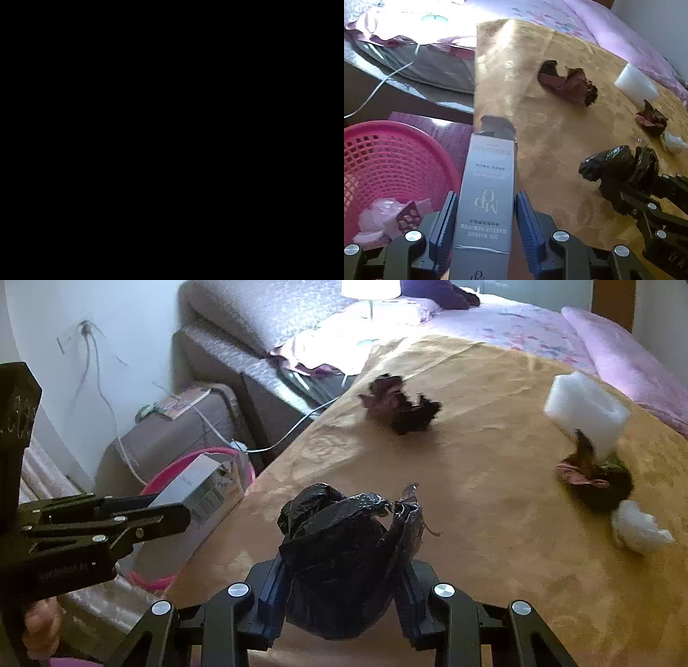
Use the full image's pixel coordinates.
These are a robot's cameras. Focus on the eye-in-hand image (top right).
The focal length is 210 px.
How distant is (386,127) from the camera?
0.727 ft

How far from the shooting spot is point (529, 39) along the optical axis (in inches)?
13.29

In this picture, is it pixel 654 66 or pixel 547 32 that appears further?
pixel 654 66

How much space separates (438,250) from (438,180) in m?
0.181

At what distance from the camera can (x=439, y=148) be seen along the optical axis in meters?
0.222

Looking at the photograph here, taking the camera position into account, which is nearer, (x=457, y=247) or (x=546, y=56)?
(x=457, y=247)

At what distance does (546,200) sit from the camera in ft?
0.522

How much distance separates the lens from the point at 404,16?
24.63 inches

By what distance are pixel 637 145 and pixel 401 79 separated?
69.5cm

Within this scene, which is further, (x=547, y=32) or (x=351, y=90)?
(x=351, y=90)

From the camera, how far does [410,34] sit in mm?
574

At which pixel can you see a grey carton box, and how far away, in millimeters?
[485,213], 99 millimeters

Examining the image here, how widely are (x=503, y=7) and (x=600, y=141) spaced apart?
1018 millimetres

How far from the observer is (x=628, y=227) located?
0.167 meters

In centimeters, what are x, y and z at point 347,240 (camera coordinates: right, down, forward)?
(-24.1, 14.8, 20.3)

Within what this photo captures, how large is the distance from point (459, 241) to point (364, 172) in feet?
0.813

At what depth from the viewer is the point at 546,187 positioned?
0.545 feet

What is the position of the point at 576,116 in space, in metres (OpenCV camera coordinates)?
(0.072, -0.028, 0.239)

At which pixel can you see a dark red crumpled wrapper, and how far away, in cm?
(567, 85), 23.3 cm
